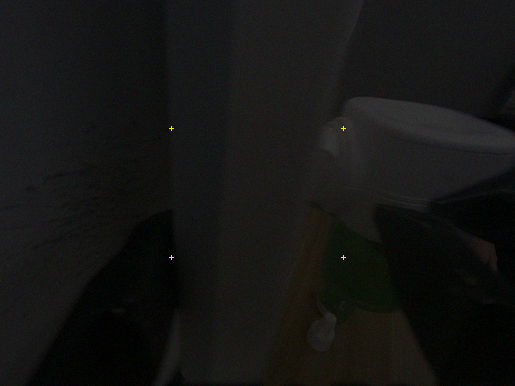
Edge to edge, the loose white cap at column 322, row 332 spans 1 inch.
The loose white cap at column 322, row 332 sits 14 inches from the camera.
